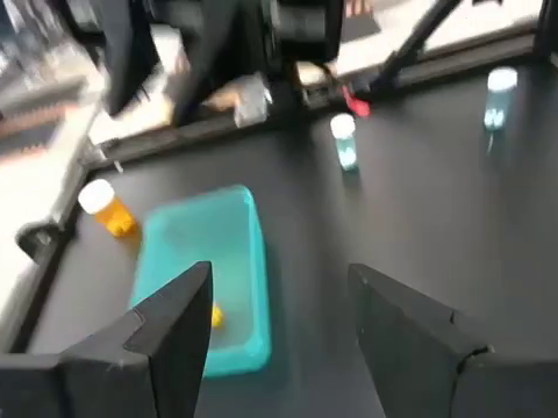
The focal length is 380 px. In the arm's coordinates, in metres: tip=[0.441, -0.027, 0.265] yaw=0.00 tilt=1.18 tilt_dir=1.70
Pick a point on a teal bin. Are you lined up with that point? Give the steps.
Teal bin: at (230, 258)
Going straight down, the gripper lands: below the picture
Gap right in the picture ≈ -0.105 m
Gap up in the picture ≈ 0.217 m
Picture right, in the arm's axes = (cos(yaw), sin(yaw)) = (cos(0.00), sin(0.00)) = (1.000, 0.000)
Picture up, in the arm's axes = (-sin(yaw), cos(yaw)) = (0.000, 1.000)
Move = gap right × picture right + gap up × picture up = -0.105 × (1.000, 0.000) + 0.217 × (0.000, 1.000) = (-0.105, 0.217) m
Goal = tip + move = (0.441, -0.027) + (-0.105, 0.217) = (0.336, 0.190) m
Length of the move = √((-0.105)² + 0.217²) = 0.241 m
Lined up (within 0.02 m)? 0.241 ≥ 0.02, so no
